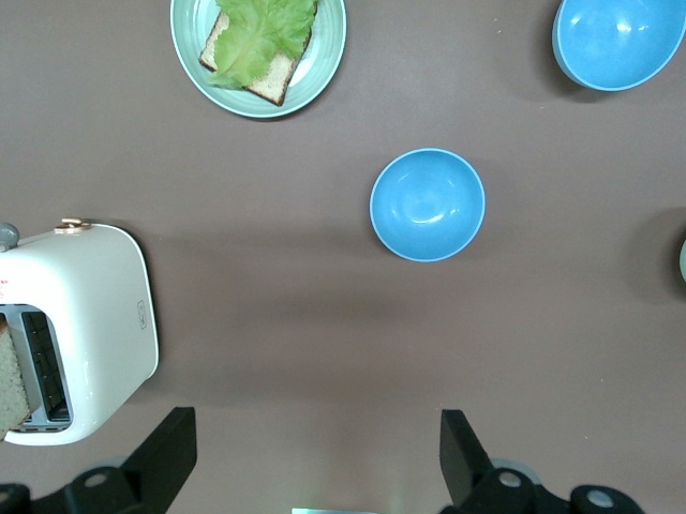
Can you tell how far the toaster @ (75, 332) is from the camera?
41.9 cm
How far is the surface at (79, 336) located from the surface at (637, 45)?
68.3 cm
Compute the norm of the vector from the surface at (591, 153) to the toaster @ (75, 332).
62.5 cm
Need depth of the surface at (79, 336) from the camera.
42.2 cm
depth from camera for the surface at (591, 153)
51.6 cm
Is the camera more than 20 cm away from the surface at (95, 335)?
Yep
